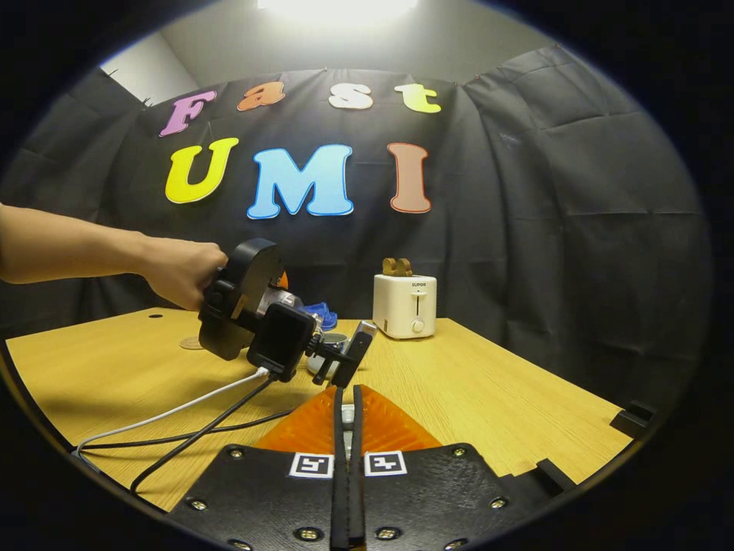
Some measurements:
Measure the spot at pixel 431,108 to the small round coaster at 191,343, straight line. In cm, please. 128.1
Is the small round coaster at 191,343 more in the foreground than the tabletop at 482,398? No.
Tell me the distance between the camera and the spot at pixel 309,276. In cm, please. 77.1
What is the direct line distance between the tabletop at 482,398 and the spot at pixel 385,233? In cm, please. 64.1
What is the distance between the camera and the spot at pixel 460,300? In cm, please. 80.2
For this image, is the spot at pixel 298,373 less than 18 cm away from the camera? No.
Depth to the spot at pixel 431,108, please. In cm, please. 80.9
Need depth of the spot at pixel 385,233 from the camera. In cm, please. 79.4
